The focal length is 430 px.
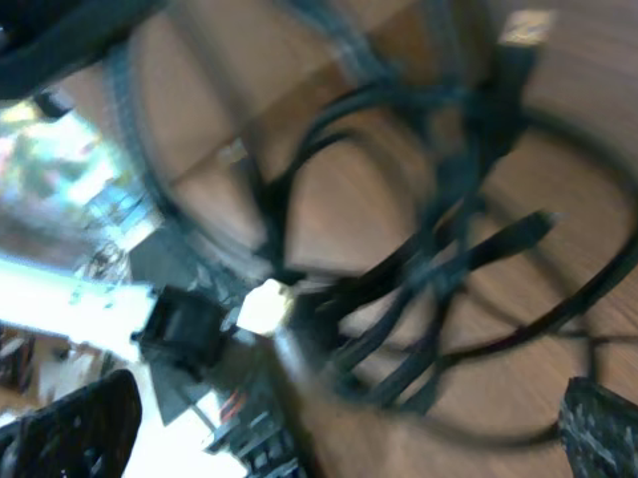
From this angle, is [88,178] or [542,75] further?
[88,178]

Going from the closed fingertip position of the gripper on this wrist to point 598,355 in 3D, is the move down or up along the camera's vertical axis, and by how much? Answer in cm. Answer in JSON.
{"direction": "down", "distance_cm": 7.0}

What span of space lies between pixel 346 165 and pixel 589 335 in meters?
0.432

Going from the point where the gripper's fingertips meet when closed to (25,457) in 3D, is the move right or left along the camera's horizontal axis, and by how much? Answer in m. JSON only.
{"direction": "left", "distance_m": 0.050}

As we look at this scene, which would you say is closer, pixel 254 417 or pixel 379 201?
pixel 254 417

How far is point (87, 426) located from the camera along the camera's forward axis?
80 millimetres

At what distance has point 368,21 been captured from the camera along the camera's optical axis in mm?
887

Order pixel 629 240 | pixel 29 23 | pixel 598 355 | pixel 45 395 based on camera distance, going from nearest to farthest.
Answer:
pixel 29 23
pixel 598 355
pixel 629 240
pixel 45 395

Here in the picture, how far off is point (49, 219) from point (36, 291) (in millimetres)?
2310

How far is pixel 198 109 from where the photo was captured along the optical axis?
87.7cm

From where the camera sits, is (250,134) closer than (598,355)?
No

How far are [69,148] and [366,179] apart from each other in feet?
6.823

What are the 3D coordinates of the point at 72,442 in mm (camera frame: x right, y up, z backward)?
(-42, -35, -76)

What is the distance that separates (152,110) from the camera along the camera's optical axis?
842 millimetres

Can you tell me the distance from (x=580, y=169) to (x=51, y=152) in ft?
7.865

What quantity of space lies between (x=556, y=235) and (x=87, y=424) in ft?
1.567

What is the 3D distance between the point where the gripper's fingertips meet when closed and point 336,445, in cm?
38.9

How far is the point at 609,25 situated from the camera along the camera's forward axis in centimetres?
59.0

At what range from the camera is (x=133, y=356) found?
419 millimetres

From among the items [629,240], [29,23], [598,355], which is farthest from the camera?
[629,240]

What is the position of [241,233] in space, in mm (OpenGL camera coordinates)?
(-126, 10, -725)

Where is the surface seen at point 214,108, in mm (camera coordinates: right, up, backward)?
(-208, 264, -887)

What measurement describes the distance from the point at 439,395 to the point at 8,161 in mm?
2437

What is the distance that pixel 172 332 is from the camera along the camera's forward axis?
0.417 metres

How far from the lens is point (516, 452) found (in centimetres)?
35.8

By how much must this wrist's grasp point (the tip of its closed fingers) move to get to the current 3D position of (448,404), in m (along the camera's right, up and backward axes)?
(0.119, -0.126, -0.314)

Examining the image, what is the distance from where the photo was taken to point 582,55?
582 millimetres
